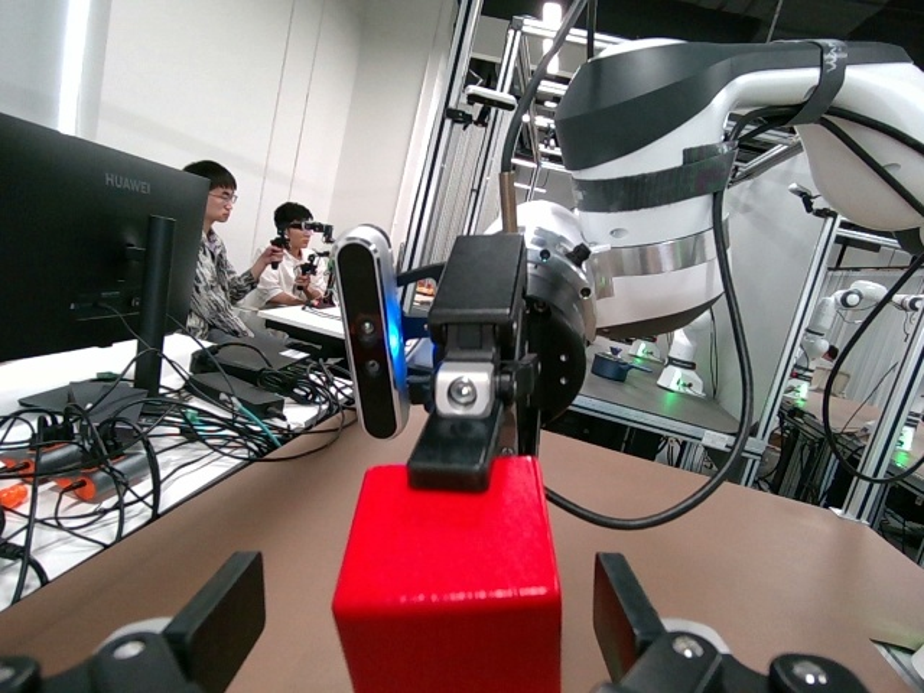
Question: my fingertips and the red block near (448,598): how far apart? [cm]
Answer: 1.3

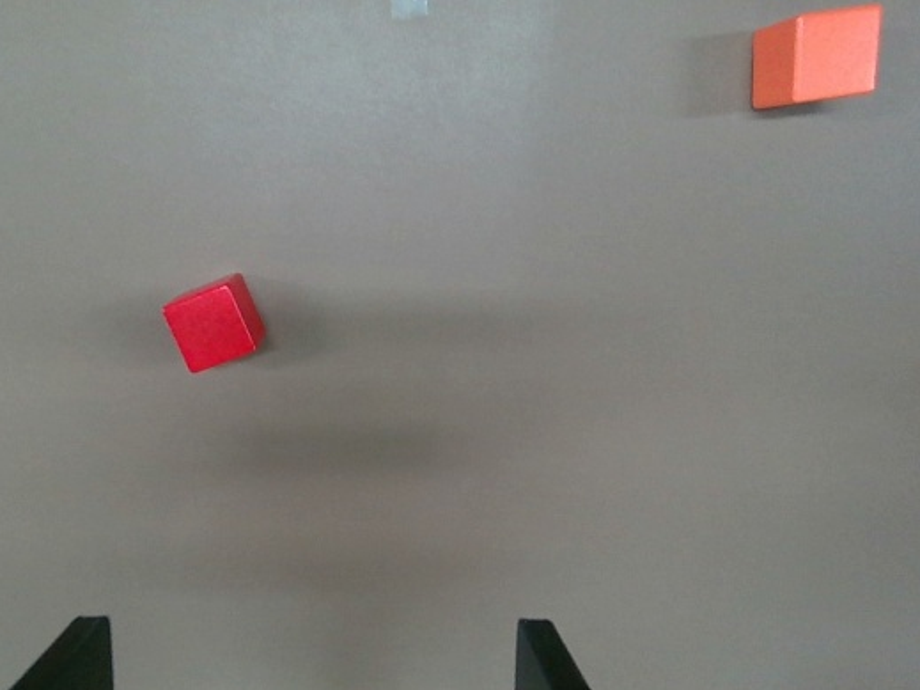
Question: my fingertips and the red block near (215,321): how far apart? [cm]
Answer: 31.3

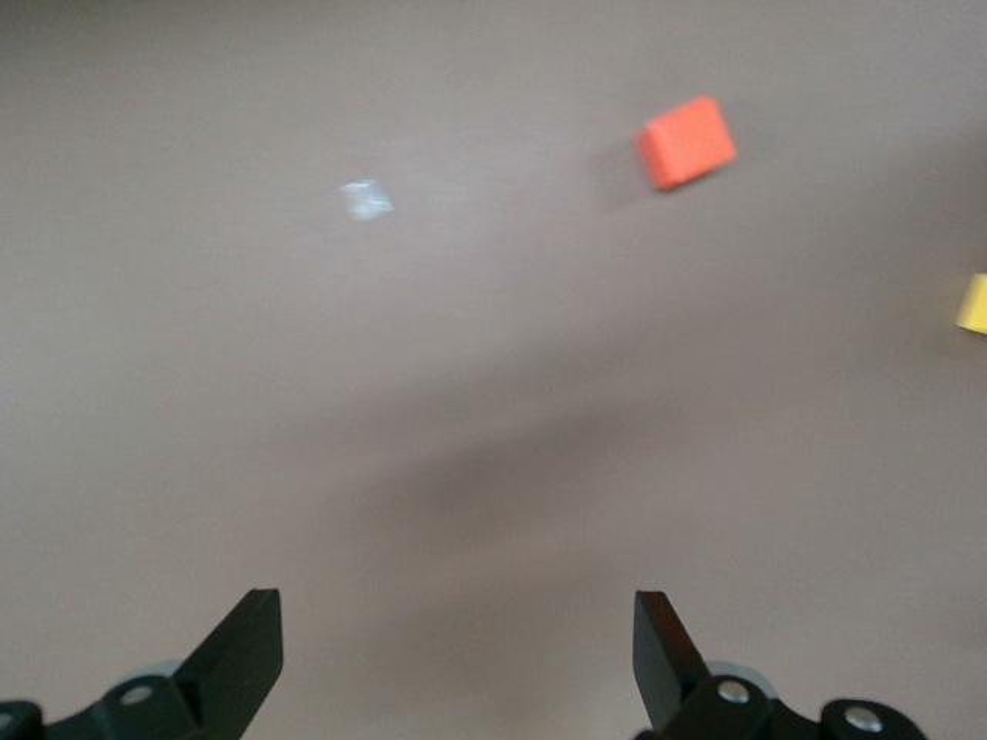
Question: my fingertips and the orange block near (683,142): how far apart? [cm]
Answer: 41.3

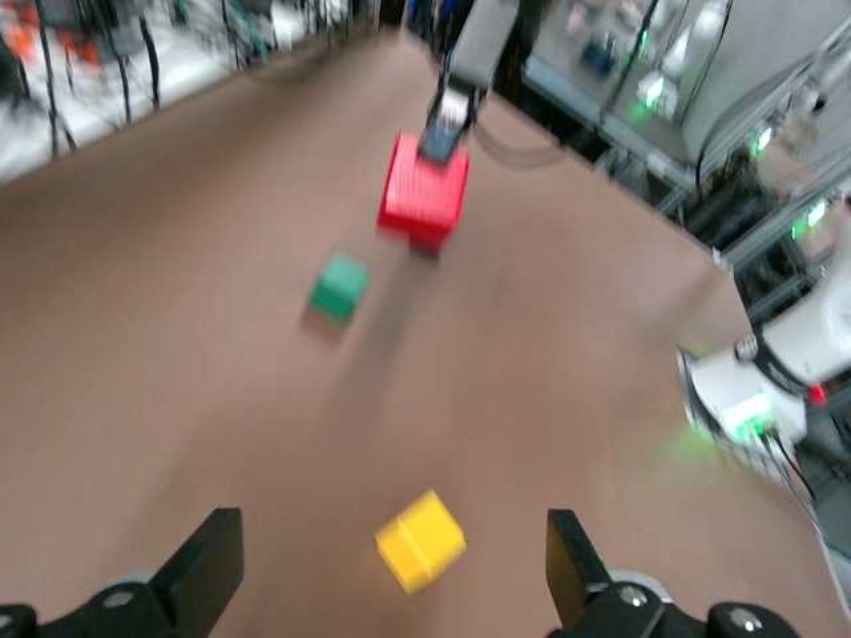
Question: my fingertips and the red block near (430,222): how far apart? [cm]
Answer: 38.4

